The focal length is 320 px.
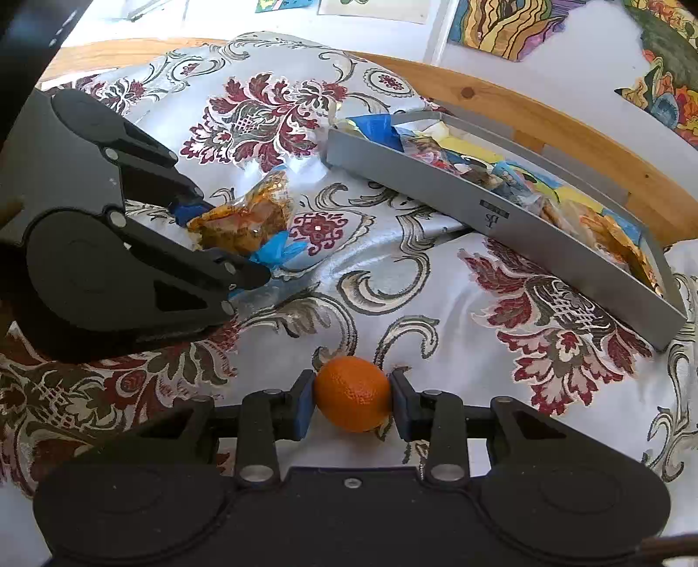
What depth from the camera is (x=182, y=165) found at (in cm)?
25.6

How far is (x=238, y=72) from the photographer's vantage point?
306mm

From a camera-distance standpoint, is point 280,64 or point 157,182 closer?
point 157,182

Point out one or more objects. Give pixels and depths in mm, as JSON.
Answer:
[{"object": "cloth", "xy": [436, 305], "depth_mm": 189}, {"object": "tray", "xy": [502, 209], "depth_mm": 210}]

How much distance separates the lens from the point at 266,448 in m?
0.07

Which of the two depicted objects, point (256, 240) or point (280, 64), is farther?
point (280, 64)

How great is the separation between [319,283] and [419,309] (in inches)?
2.40

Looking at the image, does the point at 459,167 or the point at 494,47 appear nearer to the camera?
the point at 459,167

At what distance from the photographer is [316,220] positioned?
0.22m

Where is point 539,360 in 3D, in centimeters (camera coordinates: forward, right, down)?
(16.5, 10.8, 3.5)

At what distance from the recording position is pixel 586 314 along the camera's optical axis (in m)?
0.18

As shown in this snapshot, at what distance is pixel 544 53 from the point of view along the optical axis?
329 millimetres

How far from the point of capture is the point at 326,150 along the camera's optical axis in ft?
1.00

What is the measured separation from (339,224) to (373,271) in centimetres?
4.2

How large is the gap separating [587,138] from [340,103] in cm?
32.6

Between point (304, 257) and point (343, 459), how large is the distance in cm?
12.4

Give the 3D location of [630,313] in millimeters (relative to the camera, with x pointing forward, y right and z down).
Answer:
(175, 203, 10)

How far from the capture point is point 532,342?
17.1 centimetres
